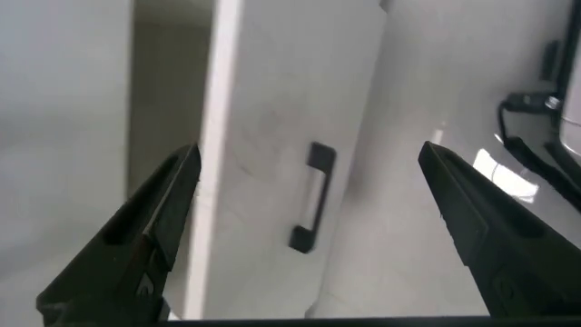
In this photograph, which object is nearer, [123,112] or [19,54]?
[19,54]

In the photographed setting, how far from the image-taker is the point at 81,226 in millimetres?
199

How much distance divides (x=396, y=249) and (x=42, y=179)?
63.7 centimetres

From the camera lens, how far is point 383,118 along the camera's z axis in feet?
2.13

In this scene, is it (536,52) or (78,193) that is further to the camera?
(536,52)

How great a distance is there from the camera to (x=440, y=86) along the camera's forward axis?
58.2 centimetres

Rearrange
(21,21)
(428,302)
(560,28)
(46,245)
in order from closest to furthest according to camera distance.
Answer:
(21,21), (46,245), (560,28), (428,302)

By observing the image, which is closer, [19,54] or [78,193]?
[19,54]

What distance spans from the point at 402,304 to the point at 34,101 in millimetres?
717

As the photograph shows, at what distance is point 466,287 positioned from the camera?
58.3 cm

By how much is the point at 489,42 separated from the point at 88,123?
631 mm

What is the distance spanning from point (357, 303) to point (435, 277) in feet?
0.66

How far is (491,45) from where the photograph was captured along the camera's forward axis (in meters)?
0.53

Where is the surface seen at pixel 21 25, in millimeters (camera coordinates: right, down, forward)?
(-135, -71, 148)

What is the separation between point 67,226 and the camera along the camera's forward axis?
0.19 m

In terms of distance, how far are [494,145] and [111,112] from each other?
23.63 inches

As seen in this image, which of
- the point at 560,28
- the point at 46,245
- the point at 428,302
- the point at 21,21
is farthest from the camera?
the point at 428,302

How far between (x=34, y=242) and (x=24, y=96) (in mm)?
88

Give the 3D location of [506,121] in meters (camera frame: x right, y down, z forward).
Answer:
(0.387, -0.083, 0.526)

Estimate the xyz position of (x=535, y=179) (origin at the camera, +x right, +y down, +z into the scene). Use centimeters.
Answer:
(42.5, 2.0, 51.0)

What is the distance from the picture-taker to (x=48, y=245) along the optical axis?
0.19m

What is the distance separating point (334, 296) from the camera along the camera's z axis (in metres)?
0.75

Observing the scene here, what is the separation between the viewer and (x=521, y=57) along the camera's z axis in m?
0.51
